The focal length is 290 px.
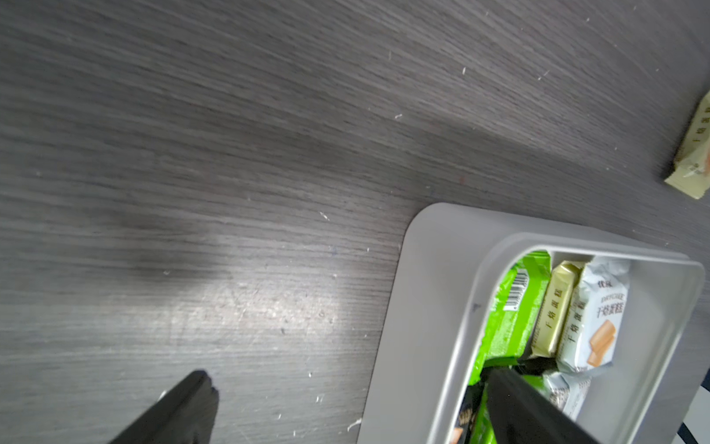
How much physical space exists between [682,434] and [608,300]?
592 millimetres

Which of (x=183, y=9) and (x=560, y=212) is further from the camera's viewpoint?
(x=560, y=212)

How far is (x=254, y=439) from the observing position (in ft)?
0.496

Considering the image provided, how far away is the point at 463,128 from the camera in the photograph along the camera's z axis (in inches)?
6.29

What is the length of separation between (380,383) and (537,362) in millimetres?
125

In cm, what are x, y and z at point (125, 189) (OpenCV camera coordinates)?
(-8.3, -1.1, 10.2)

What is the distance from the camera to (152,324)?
4.59 inches

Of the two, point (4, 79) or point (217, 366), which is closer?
point (4, 79)

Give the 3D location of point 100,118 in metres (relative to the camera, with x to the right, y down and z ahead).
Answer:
(-0.085, -0.032, 0.094)

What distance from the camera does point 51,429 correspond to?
0.110 m

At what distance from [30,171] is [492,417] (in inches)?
6.39

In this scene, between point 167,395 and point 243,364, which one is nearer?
point 167,395

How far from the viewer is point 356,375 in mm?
171

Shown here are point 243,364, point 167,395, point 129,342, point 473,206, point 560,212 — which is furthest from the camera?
point 560,212

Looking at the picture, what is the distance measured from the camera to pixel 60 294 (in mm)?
101

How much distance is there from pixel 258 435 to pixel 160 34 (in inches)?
6.86

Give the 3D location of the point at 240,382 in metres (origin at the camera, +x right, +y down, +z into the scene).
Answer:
(-0.056, 0.073, 0.140)

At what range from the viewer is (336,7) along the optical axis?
11.8 centimetres

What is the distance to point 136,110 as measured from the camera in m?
0.098

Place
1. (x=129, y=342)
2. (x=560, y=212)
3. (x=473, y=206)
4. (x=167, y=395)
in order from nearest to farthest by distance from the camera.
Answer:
(x=167, y=395) < (x=129, y=342) < (x=473, y=206) < (x=560, y=212)

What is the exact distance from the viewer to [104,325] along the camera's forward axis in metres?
0.109

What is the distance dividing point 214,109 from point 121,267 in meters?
0.066

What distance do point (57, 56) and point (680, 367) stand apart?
0.660 meters
